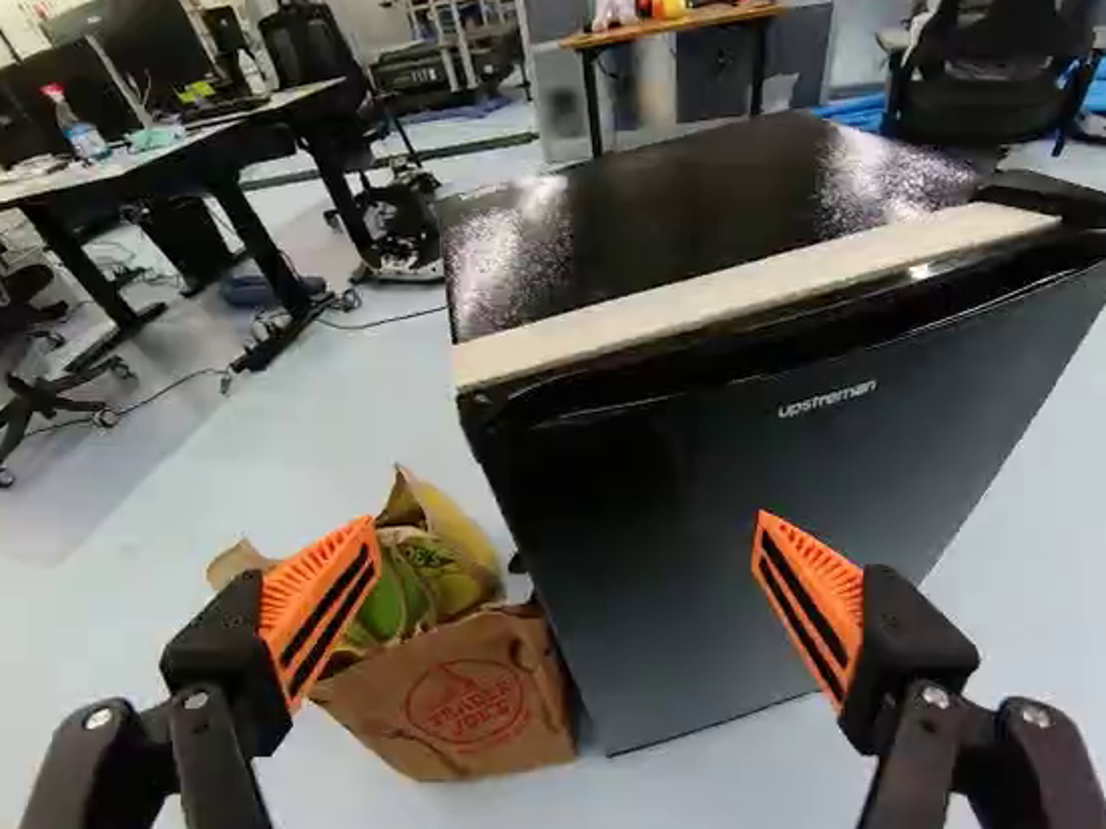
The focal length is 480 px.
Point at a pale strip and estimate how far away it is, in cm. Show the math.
Pixel: (763, 296)
Opposite edges: (453, 368), (1039, 213)
Apparent size = sqrt((1039 - 453)^2 + (368 - 213)^2) = 606 px
True size ≈ 41.4 cm
Distance from the camera = focal length * true size / apparent size = 480 * 41.4 / 606 = 32.8 cm
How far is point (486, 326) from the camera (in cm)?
33.3
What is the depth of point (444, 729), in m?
0.743
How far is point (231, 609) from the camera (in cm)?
12.2
